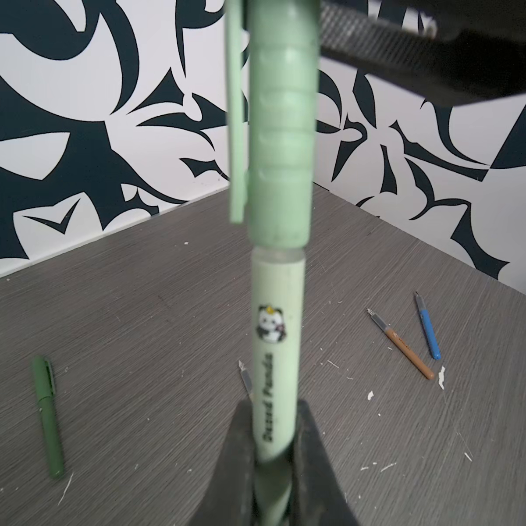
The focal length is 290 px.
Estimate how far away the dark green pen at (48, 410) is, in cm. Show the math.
True size: about 13.4 cm
Opposite edges: (40, 356), (59, 477)
Apparent size = sqrt((59 - 40)^2 + (477 - 356)^2) = 122 px
Distance from the camera = focal length * true size / apparent size = 290 * 13.4 / 122 = 31.9 cm
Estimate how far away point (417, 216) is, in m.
0.694
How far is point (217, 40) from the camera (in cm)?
57.6
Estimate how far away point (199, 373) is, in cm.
37.4
